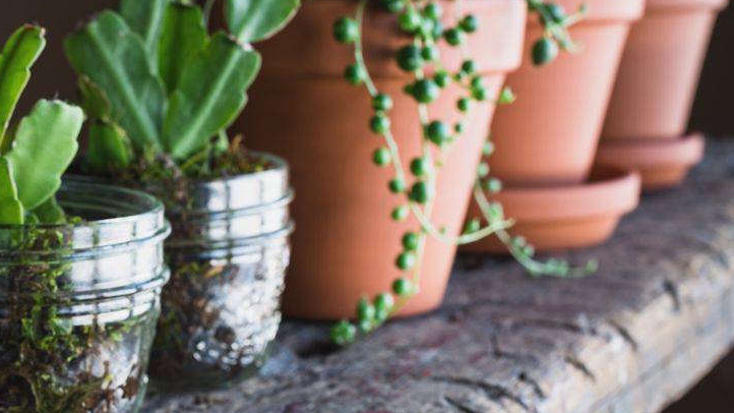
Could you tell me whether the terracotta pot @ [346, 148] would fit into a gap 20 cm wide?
Yes.
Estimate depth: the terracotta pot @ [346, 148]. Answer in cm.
Around 74.5 cm.
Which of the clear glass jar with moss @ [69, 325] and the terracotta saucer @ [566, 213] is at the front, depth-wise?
It's the clear glass jar with moss.
